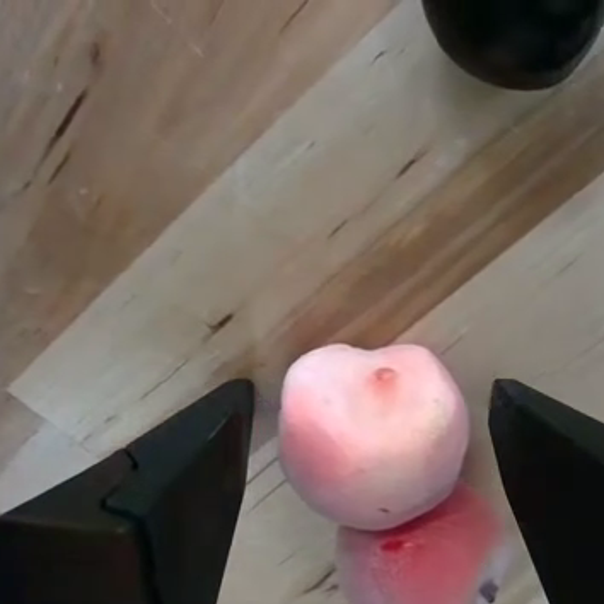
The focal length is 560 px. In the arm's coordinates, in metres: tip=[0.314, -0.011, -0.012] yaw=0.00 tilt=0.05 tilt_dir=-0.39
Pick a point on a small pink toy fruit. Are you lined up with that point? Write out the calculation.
Small pink toy fruit: at (374, 432)
Going straight down, the gripper lands at: (382, 407)
Error right in the picture ≈ -0.005 m
Error up in the picture ≈ 0.010 m, ignoring height (the point only appears below the landing spot because of the viewpoint)
Picture right, in the arm's axes = (cos(yaw), sin(yaw)) = (cos(0.00), sin(0.00)) = (1.000, 0.000)
Picture up, in the arm's axes = (-sin(yaw), cos(yaw)) = (0.000, 1.000)
Move = error right × picture right + error up × picture up = -0.005 × (1.000, 0.000) + 0.010 × (0.000, 1.000) = (-0.005, 0.010) m
Target = tip + move = (0.314, -0.011) + (-0.005, 0.010) = (0.309, -0.001) m
Distance to move = √((-0.005)² + 0.010²) = 0.011 m
Lined up (within 0.02 m)? 0.011 < 0.02, so yes
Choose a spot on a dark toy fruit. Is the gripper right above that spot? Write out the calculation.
Dark toy fruit: at (516, 33)
Going straight down, the gripper lands at: (382, 407)
Error right in the picture ≈ 0.013 m
Error up in the picture ≈ 0.065 m
Picture right, in the arm's axes = (cos(yaw), sin(yaw)) = (cos(0.00), sin(0.00)) = (1.000, 0.000)
Picture up, in the arm's axes = (-sin(yaw), cos(yaw)) = (0.000, 1.000)
Move = error right × picture right + error up × picture up = 0.013 × (1.000, 0.000) + 0.065 × (0.000, 1.000) = (0.013, 0.065) m
Target = tip + move = (0.314, -0.011) + (0.013, 0.065) = (0.327, 0.054) m
Distance to move = √(0.013² + 0.065²) = 0.066 m
Lined up (within 0.02 m)? 0.066 ≥ 0.02, so no
